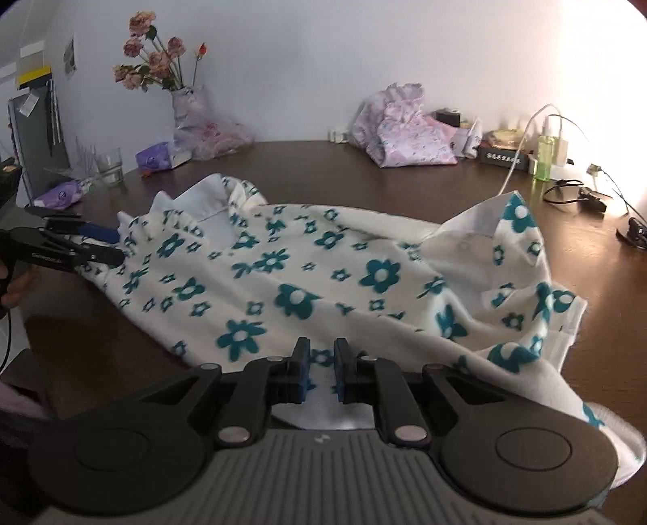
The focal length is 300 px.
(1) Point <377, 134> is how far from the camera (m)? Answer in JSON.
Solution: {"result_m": 0.49}
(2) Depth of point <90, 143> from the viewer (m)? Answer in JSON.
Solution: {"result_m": 1.55}
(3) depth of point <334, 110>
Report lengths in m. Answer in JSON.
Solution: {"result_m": 0.74}
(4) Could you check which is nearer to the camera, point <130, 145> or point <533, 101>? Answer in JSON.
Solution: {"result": "point <533, 101>"}
